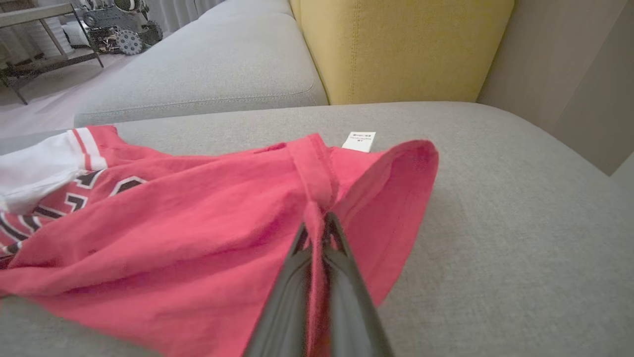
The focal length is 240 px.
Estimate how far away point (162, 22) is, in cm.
282.3
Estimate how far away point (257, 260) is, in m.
0.130
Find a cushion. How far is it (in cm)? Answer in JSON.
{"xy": [232, 63], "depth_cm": 56.9}
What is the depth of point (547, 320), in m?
0.141
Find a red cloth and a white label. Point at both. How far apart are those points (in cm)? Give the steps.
Red cloth: pixel (152, 266), depth ≈ 13.1 cm
White label: pixel (357, 143), depth ≈ 27.4 cm
Gap across the image ≈ 16.7 cm
Depth gap = 27.4 - 13.1 = 14.3 cm
Total distance = √(gap across the image² + depth gap²) = √(16.7² + 14.3²) = 22.0 cm
